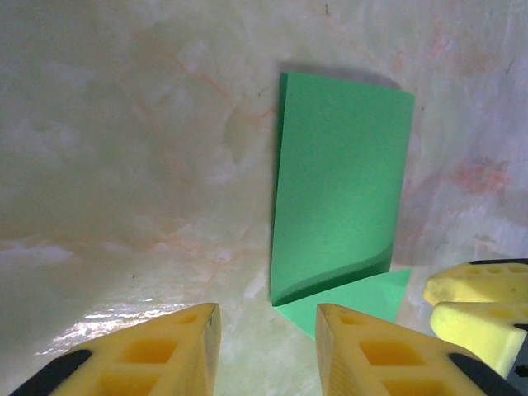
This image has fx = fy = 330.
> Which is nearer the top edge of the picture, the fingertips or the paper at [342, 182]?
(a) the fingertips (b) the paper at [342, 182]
b
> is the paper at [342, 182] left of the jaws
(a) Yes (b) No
b
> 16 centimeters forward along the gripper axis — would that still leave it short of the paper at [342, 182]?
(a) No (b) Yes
a
